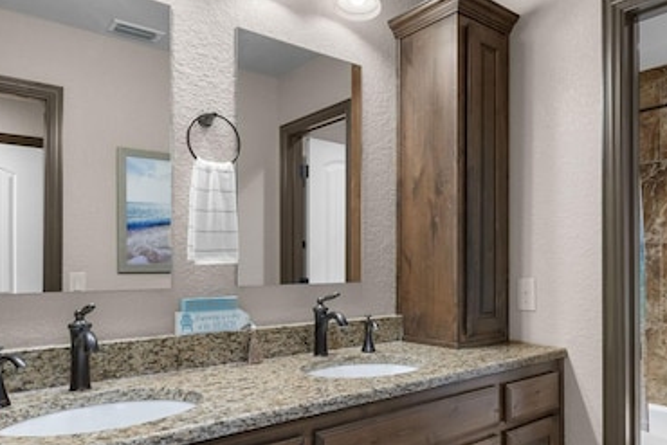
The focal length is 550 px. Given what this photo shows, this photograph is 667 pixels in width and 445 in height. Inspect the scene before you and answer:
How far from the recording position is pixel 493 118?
2.14 m

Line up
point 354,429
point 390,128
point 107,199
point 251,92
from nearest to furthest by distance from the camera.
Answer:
point 354,429
point 107,199
point 251,92
point 390,128

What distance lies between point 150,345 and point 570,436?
1495mm

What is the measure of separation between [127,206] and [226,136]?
400 mm

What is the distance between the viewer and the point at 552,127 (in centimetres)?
207

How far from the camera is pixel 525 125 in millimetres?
2173

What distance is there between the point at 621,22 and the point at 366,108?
3.10 feet

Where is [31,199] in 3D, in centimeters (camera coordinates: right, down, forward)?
(-79, -6, 151)

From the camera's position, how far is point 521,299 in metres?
2.14

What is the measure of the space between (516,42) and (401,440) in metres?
1.64

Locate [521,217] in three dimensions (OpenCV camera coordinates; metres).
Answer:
(0.75, -0.02, 2.16)

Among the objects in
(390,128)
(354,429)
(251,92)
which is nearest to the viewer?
(354,429)

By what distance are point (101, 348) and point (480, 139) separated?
147 centimetres

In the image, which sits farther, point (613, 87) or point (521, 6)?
point (521, 6)

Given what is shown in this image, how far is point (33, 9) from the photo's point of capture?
61.2 inches

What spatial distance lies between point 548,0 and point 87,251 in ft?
6.11

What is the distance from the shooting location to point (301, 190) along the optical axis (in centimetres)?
203

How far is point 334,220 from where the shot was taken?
209cm

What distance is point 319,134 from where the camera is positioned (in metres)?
2.09

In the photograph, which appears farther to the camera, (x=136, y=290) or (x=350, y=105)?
(x=350, y=105)

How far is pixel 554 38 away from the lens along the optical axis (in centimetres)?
210

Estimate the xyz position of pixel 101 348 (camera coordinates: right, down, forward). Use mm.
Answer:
(-622, 343, 1510)

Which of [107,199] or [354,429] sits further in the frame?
[107,199]
